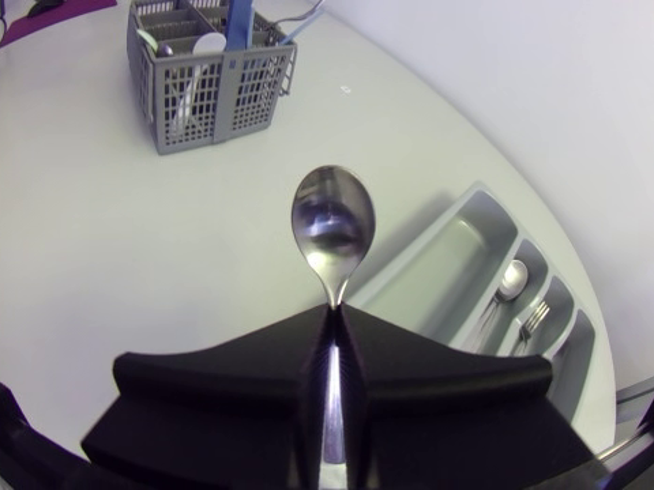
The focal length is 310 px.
distance from camera to the organizer at (439,274)?
A) 21.1cm
B) 32.6cm
=> B)
How far do you reckon point (288,195) is from point (94,174)?
A) 5.1cm
B) 21.5cm
C) 10.5cm
D) 2.5cm
=> B)
Please compare point (100,184) and the spoon at (333,225) and say which is nearer to the camera.
A) the spoon at (333,225)
B) point (100,184)
=> A)
hey which is further back, point (315,202) or point (495,214)
A) point (315,202)
B) point (495,214)
=> B)
How far away does point (94,174) sit from the point where this was shot?
A) 7.5cm
B) 4.1cm
C) 25.2cm
D) 13.8cm
=> C)
does point (150,290) sit further than 40cm away from the lens
A) Yes
B) No
=> B)
Depth of point (288,195) from the viewer?
A) 45.9cm
B) 66.1cm
C) 22.2cm
D) 31.9cm
=> D)
